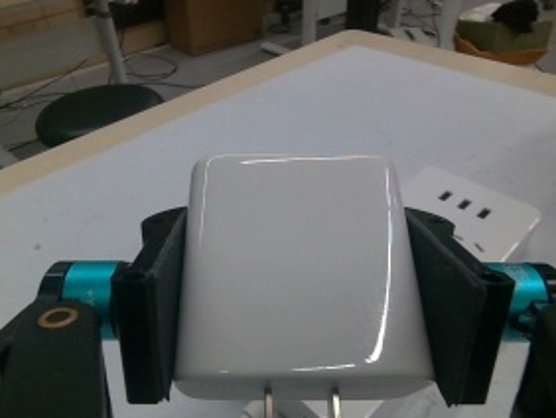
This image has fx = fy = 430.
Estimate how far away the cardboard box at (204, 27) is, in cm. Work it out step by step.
Actual span ≈ 57.2 cm
Edge pixels: (168, 27), (261, 27)
Apparent span = 261 - 168 = 93 px
Distance from the camera = focal length · actual span / apparent span = 430 · 57.2 / 93 = 264.5 cm
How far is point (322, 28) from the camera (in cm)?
263.8
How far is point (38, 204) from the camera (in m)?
0.364
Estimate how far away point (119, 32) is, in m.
2.442
